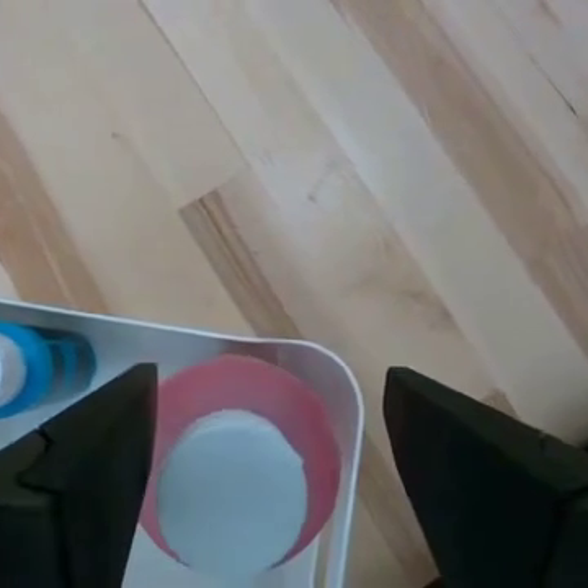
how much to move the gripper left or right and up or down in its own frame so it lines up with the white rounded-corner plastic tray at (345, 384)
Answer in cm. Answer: Right 3.1 cm / down 3.6 cm.
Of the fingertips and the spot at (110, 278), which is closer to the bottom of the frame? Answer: The fingertips.
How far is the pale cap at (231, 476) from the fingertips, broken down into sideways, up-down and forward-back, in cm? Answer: Left 0.9 cm / down 0.7 cm / back 1.9 cm.
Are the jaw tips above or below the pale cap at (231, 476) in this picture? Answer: Above.
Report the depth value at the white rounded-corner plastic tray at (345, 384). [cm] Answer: Approximately 18.1 cm.
